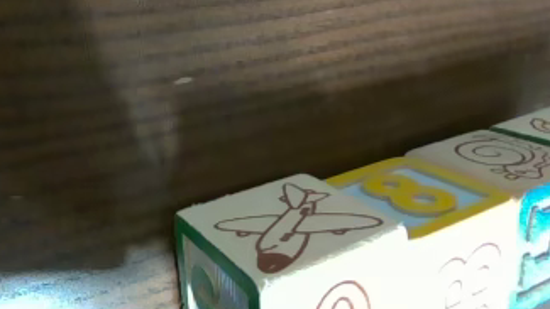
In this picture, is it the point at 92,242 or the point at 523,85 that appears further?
the point at 523,85

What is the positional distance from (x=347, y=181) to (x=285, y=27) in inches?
1.49

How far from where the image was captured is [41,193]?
88 mm

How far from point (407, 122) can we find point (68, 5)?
0.089m

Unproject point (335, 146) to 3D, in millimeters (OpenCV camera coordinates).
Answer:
(13, -2, 128)

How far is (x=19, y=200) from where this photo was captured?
85 mm

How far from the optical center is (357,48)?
0.400 ft

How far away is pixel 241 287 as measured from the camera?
88 millimetres

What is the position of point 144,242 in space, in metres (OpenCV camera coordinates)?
(-0.025, 0.017, 0.104)

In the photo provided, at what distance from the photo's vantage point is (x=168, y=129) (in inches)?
3.89

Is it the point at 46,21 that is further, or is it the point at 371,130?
the point at 371,130

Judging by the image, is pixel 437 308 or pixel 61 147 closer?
pixel 61 147

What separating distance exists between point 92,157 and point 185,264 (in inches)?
1.14

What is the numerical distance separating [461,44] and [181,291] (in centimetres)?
9.1

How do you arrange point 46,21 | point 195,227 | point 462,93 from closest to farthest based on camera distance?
1. point 46,21
2. point 195,227
3. point 462,93

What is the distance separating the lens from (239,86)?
10.6 centimetres

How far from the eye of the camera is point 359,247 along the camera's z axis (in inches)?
3.63

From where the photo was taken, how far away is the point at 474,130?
15.3 centimetres

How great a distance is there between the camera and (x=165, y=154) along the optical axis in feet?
0.330

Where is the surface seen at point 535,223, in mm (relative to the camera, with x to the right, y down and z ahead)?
(53, 14, 122)

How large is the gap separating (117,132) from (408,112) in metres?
0.076

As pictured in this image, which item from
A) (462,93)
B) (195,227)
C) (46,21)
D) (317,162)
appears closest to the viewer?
(46,21)

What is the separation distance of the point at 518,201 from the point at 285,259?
0.054 m
